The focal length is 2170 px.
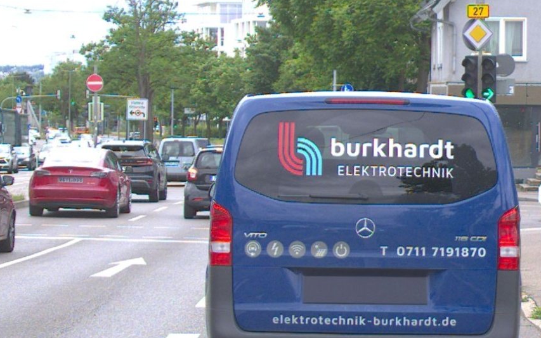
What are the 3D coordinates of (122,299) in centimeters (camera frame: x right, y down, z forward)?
(-146, 128, 2157)

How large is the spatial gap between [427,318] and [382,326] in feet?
0.83

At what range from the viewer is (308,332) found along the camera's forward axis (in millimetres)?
11972

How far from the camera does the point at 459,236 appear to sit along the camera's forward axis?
11.9 m

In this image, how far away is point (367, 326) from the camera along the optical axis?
11.9 m

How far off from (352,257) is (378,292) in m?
0.30

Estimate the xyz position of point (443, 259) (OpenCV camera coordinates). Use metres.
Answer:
(0.95, 0.49, 11.93)

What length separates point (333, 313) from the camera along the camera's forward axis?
12.0m

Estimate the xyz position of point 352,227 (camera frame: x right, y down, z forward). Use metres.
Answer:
(0.45, 0.32, 11.96)

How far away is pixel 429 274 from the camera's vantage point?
39.1 feet

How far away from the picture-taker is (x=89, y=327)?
60.7ft

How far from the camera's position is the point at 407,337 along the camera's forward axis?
39.2 feet

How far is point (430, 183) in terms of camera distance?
11.9m

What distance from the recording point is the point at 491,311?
1192 cm
